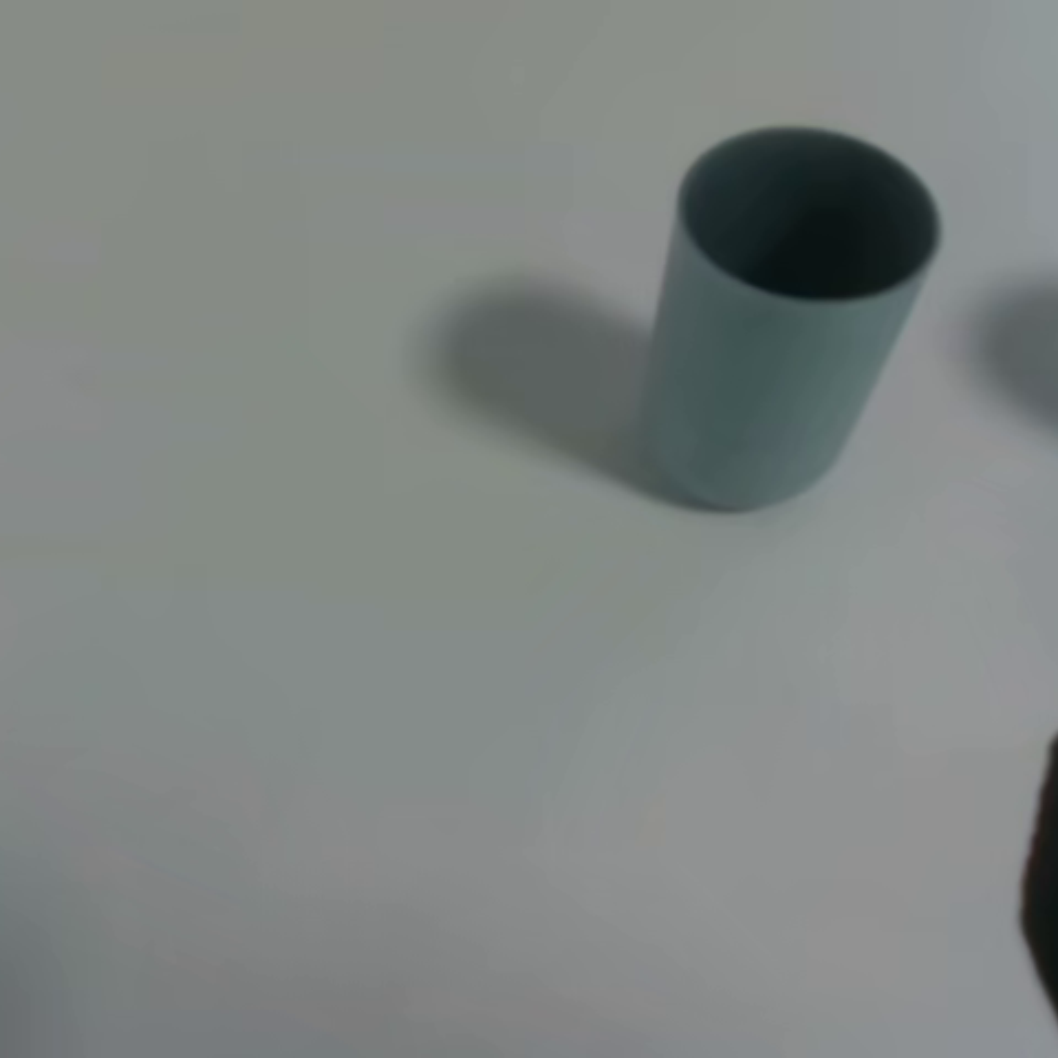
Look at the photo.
> Quick check: width of the teal cup @ <792, 307>?
(A) 1.6 centimetres
(B) 0.8 centimetres
(C) 3.1 centimetres
(D) 6.3 centimetres
D
> length the teal cup @ <792, 307> please
(A) 2.6 centimetres
(B) 11.3 centimetres
(C) 23.6 centimetres
(D) 5.4 centimetres
B
